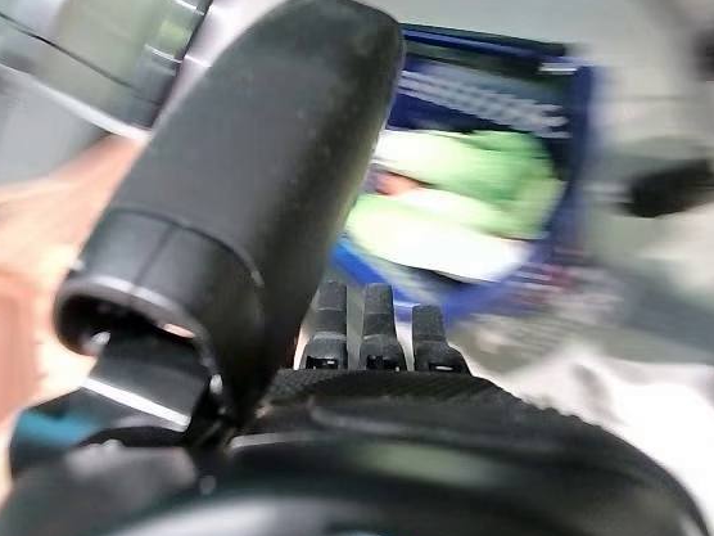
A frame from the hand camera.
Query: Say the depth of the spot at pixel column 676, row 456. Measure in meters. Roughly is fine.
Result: Close to 0.52 m.
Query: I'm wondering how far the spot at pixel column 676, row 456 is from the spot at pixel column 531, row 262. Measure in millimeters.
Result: Looks like 372 mm.
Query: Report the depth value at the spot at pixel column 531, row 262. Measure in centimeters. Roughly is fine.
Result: Somewhere near 39 cm.
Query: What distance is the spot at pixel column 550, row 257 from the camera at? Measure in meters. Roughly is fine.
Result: 0.39 m.
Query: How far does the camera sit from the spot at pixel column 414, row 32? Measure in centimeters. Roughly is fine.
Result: Roughly 51 cm.
